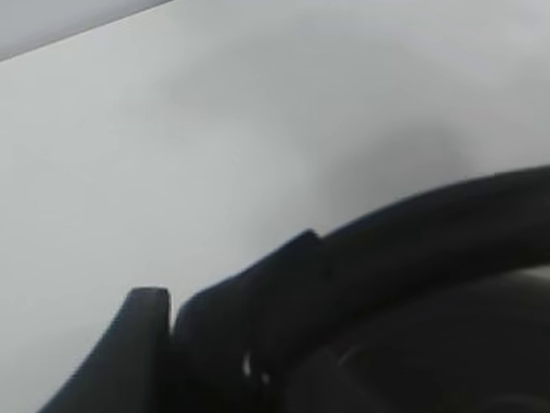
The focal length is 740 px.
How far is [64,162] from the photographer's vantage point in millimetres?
345

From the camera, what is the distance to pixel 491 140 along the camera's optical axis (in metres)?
0.36

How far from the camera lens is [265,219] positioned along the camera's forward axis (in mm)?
326

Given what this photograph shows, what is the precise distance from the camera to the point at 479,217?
3.51 inches

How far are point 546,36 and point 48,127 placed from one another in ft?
0.86

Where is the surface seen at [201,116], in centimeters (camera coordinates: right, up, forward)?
(-3.6, 4.4, 36.4)

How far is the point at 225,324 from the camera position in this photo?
0.306ft

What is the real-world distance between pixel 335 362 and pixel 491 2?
0.37 m

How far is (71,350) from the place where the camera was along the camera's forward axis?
0.937ft

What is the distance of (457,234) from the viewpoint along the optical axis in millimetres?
89

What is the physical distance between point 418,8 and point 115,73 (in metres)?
0.17

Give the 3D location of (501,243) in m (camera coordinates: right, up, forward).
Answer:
(0.025, -0.004, 0.089)

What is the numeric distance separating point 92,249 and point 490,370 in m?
0.20

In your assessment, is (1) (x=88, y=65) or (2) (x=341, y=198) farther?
(1) (x=88, y=65)

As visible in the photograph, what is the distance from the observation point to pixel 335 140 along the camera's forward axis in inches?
13.98

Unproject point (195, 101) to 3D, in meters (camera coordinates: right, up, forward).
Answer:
(-0.040, 0.053, 0.371)

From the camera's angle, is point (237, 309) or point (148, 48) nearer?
point (237, 309)

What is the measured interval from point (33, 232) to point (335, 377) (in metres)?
0.25

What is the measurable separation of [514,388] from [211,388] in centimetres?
8.0

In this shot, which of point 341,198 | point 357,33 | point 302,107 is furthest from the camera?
point 357,33

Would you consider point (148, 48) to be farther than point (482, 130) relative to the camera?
Yes

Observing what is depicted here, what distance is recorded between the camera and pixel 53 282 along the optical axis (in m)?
0.30

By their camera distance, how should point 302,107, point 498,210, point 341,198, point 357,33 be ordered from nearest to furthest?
point 498,210
point 341,198
point 302,107
point 357,33
